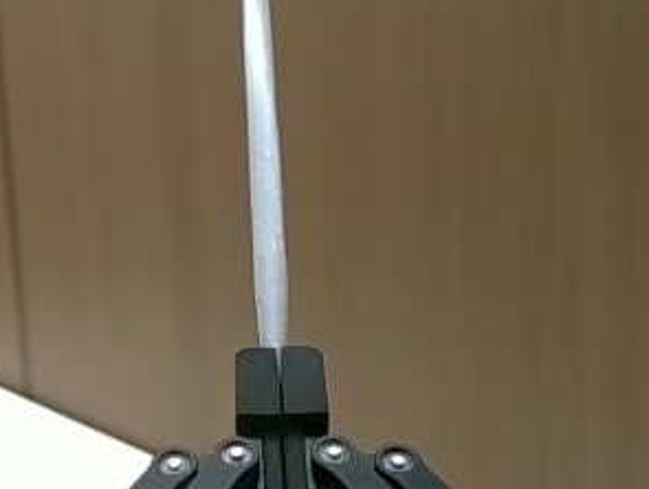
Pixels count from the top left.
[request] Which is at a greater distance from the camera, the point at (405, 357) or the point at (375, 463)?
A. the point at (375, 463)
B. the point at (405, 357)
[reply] B
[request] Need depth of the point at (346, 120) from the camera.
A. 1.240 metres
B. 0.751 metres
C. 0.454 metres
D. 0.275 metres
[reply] C
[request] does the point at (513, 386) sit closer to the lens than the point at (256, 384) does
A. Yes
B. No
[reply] B
